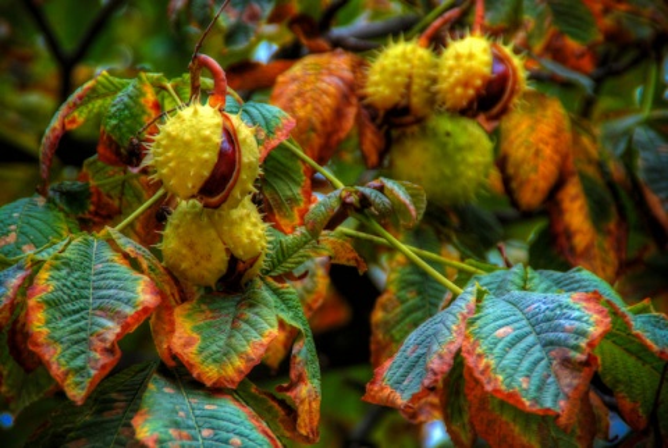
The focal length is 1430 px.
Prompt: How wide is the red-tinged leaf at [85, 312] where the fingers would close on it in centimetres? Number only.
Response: 6.0

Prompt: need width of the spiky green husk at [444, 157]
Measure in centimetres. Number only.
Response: 4.7

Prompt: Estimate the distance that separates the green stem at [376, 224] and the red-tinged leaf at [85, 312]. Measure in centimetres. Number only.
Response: 15.0

